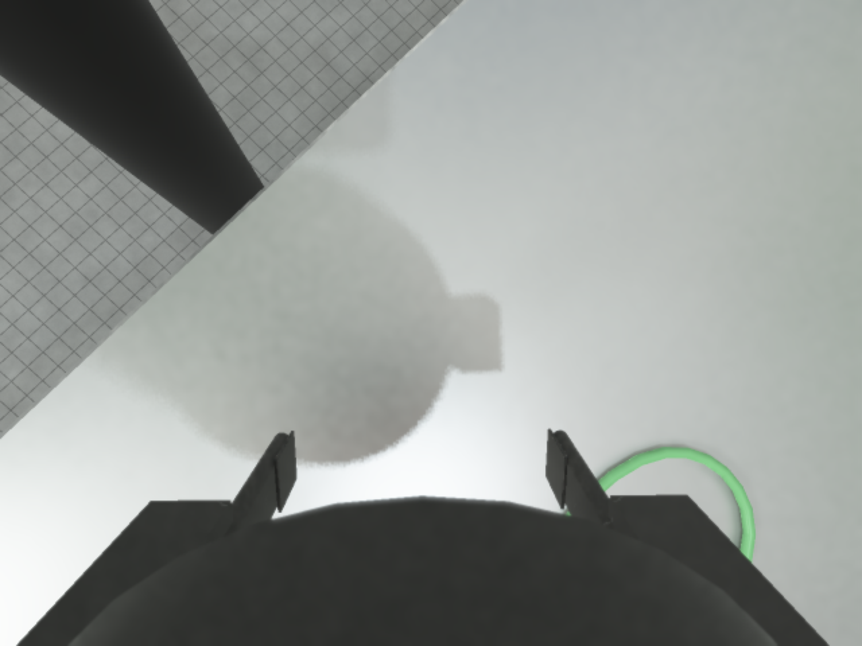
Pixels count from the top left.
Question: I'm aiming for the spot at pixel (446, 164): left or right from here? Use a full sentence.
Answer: With respect to the fingers, the spot at pixel (446, 164) is located on the right.

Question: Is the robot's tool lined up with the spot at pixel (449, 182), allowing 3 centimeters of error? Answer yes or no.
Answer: no

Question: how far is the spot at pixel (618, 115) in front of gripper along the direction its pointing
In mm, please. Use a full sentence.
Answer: Along where the gripper points, the separation between its tips and the spot at pixel (618, 115) is 110 millimeters.

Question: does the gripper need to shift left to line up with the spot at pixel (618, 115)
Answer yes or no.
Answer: no

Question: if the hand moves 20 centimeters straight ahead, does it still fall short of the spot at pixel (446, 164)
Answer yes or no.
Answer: no

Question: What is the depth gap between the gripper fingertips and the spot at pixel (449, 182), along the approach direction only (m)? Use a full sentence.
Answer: The approach depth from the fingertips to the spot at pixel (449, 182) is about 0.093 meters.

